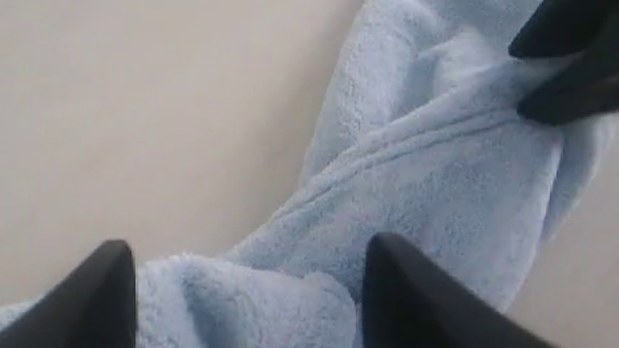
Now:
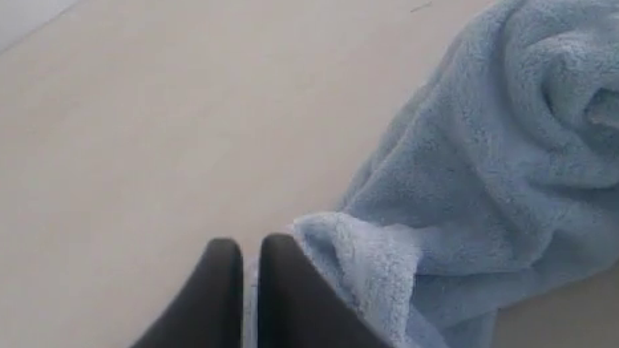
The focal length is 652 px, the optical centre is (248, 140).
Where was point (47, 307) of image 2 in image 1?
out of view
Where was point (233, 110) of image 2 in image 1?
out of view
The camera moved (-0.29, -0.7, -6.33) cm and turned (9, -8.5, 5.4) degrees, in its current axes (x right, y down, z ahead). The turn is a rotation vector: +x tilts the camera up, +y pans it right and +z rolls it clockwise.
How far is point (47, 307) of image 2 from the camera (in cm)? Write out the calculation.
Same point in image 1: out of view, so can't triangulate
Depth by eye ≈ 38.2 cm
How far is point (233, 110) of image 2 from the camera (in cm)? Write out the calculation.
Same point in image 1: out of view, so can't triangulate
Depth by eye ≈ 45.0 cm
